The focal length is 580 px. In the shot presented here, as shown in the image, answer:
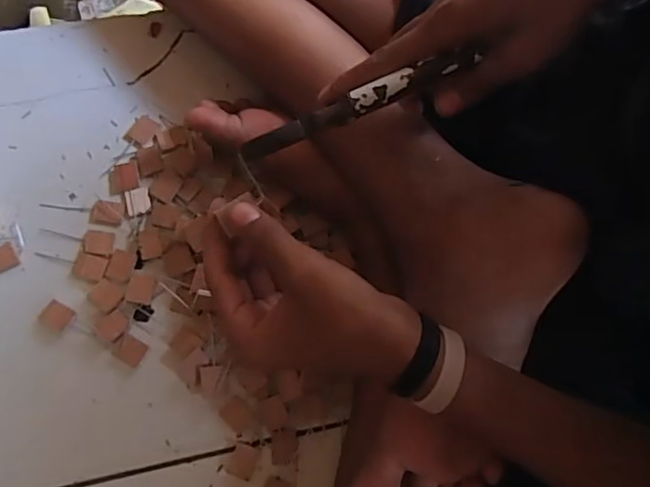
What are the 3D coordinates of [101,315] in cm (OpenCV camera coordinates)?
(-17.7, 5.7, 46.8)

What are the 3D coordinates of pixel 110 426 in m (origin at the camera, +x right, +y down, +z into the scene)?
(-0.164, 0.140, 0.453)

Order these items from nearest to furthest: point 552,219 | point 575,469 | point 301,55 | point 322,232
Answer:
point 575,469, point 552,219, point 301,55, point 322,232

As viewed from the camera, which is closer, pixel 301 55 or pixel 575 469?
pixel 575 469

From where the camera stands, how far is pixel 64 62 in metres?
0.520

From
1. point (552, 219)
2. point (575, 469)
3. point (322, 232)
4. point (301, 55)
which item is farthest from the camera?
point (322, 232)

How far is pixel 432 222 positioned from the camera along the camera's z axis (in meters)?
0.388

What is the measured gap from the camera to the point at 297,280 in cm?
31.1

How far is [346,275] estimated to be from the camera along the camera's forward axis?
0.318 m

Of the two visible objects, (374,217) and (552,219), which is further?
(374,217)

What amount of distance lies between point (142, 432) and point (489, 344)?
0.270 m

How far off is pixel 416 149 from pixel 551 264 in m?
0.122

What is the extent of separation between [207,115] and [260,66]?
5.8cm

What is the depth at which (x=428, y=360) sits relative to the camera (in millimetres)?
330

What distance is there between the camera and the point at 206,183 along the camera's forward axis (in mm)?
502

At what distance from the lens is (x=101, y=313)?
18.44 inches

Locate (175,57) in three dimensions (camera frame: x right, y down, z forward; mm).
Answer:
(-137, -172, 530)

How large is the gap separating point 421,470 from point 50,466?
27.8 centimetres

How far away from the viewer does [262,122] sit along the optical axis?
45.2 centimetres

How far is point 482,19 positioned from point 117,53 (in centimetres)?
34.8

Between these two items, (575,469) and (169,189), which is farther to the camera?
(169,189)

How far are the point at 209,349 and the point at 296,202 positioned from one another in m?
0.138

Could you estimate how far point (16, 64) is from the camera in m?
0.517
